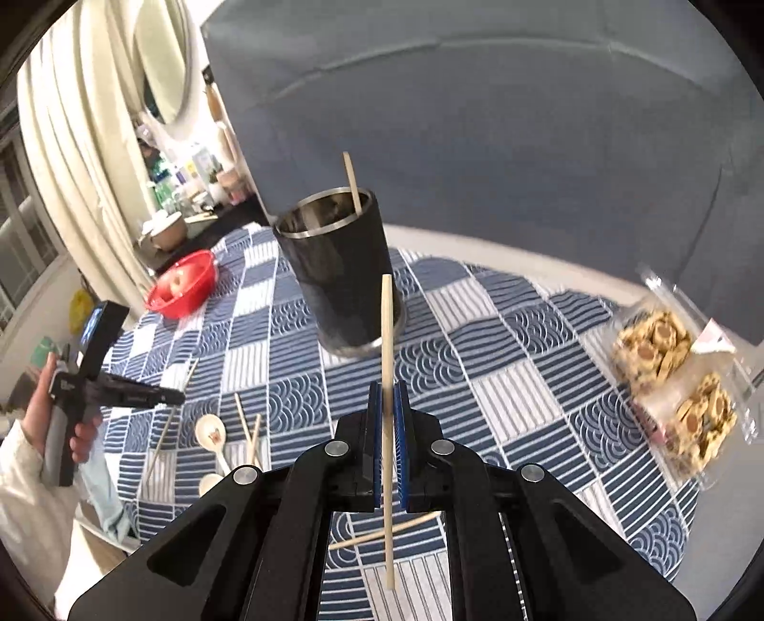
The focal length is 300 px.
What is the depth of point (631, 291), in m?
0.305
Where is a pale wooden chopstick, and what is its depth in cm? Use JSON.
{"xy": [372, 535], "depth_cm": 19.6}
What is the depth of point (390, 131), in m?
0.376
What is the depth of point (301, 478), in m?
0.066
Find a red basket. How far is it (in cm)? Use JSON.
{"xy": [181, 290], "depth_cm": 44.3}
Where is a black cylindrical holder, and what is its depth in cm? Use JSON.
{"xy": [335, 249], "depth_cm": 24.5}
